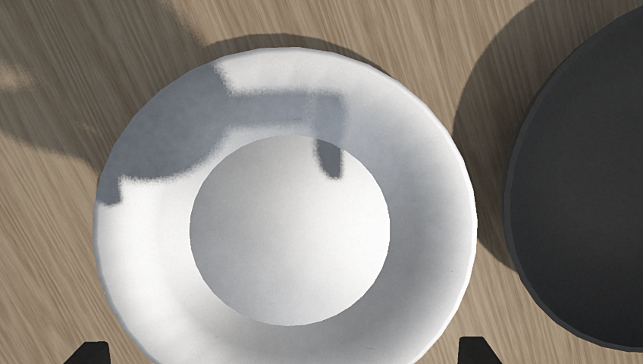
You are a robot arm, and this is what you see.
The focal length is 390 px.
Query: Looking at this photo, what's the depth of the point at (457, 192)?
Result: roughly 20.9 centimeters
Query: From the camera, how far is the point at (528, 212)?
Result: roughly 22.5 centimeters
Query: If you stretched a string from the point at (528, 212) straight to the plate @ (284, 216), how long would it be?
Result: roughly 14.1 centimeters
